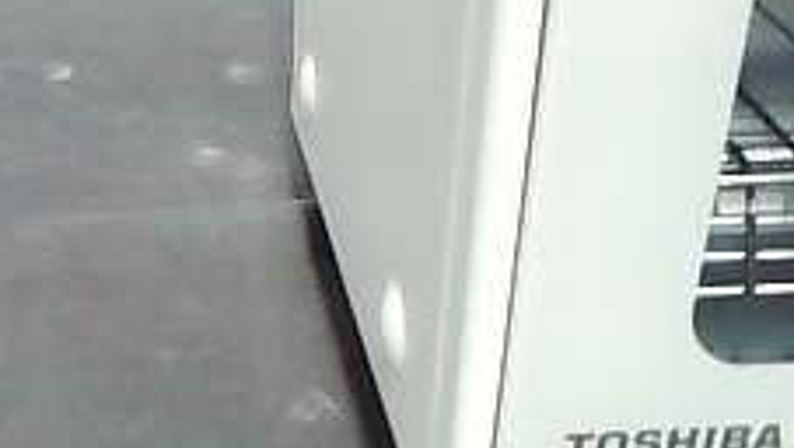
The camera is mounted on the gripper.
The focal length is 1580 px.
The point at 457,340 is 7.1 cm above the table.
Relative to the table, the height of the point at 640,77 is 12.1 cm.
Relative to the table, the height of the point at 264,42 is 0.0 cm.
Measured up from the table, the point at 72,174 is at 0.0 cm.
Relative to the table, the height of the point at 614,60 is 12.4 cm.
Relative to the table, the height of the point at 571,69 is 12.2 cm.
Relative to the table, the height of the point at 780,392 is 6.2 cm.
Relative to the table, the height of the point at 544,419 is 5.7 cm.
